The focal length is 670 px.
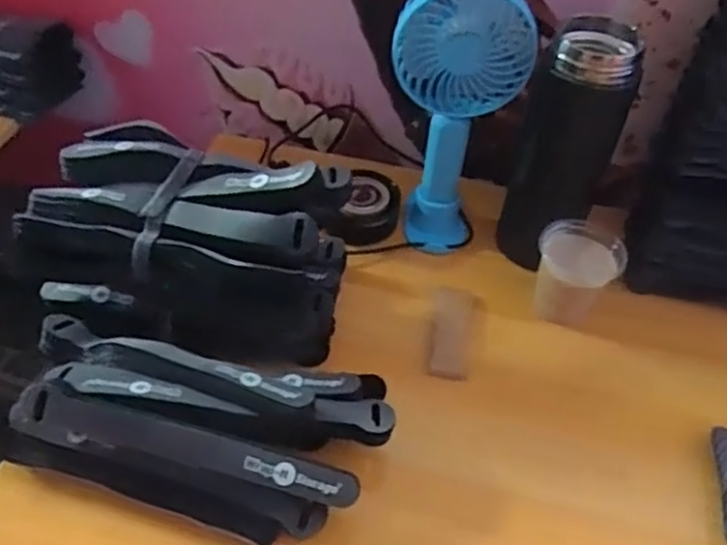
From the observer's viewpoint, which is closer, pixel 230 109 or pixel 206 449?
pixel 206 449

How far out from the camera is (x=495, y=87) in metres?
0.535

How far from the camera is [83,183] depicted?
1.569 feet

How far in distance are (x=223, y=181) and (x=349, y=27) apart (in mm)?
258

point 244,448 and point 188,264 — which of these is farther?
point 188,264

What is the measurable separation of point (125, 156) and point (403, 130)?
304mm

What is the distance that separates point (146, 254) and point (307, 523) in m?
0.200

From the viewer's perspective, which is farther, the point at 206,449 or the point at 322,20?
the point at 322,20

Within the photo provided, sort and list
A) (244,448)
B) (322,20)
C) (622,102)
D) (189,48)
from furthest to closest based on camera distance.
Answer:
(189,48), (322,20), (622,102), (244,448)

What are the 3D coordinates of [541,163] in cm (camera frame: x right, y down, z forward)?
(14.6, -8.9, 54.5)

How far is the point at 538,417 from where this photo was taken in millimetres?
486

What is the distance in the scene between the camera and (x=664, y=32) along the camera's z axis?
0.576m

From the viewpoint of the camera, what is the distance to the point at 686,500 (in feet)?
1.450

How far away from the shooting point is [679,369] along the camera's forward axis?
0.534 m

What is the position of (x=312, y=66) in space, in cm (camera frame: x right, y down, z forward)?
(-5.1, -20.7, 67.1)

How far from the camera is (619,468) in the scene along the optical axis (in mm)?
459

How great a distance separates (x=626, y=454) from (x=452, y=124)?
0.287m

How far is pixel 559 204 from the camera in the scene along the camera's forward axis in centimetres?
55.8

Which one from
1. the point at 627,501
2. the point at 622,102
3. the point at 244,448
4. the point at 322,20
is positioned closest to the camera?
the point at 244,448

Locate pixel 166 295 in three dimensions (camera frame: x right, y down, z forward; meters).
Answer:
(-0.136, 0.016, 0.462)

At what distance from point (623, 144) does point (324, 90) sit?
300mm

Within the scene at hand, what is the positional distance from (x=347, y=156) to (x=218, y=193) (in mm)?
289

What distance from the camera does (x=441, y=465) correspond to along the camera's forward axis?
45.0cm
